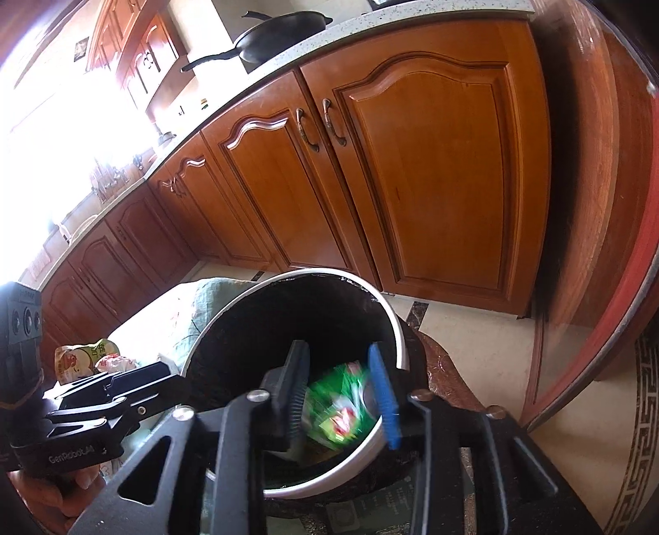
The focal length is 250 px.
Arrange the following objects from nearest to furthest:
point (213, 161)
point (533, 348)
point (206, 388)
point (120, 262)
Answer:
point (206, 388)
point (533, 348)
point (213, 161)
point (120, 262)

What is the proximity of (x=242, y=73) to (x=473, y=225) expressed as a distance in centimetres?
98.9

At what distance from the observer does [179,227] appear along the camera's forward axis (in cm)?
135.4

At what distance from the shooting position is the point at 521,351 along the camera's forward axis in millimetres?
533

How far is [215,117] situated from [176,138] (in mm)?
302

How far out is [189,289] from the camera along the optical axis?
1.190 ft

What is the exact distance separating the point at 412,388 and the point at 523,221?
19.40 inches

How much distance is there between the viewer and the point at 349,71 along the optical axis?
34.9 cm

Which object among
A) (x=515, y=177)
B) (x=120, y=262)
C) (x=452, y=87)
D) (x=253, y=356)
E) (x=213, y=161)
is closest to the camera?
(x=253, y=356)

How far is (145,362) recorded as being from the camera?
27.0 cm

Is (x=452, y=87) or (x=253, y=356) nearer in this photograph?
(x=253, y=356)

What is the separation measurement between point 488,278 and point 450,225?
0.177m

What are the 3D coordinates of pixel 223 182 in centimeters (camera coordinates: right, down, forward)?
(-39.7, -35.6, 79.3)

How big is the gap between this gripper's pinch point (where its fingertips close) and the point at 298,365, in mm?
29

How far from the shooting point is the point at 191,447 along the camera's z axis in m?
0.056

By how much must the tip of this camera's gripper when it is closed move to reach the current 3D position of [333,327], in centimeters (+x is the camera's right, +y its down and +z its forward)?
(-0.2, 1.1, 13.4)

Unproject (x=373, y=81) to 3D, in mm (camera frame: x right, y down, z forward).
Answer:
(69, -361, 349)

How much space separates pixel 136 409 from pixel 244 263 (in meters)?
1.169

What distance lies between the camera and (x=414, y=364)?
15.1cm

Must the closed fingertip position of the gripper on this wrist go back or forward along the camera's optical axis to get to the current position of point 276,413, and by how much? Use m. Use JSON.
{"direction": "back", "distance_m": 0.054}

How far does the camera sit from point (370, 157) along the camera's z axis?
48.7 cm

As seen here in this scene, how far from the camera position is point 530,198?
35.5cm

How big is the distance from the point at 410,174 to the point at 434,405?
0.488 meters

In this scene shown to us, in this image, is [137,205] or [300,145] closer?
[300,145]

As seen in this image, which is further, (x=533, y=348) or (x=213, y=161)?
(x=213, y=161)

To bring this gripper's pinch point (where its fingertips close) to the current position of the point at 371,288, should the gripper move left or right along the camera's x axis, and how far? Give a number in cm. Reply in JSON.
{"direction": "right", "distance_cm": 2.7}

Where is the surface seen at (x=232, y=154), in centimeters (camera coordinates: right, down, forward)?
(-31.5, -39.3, 66.6)
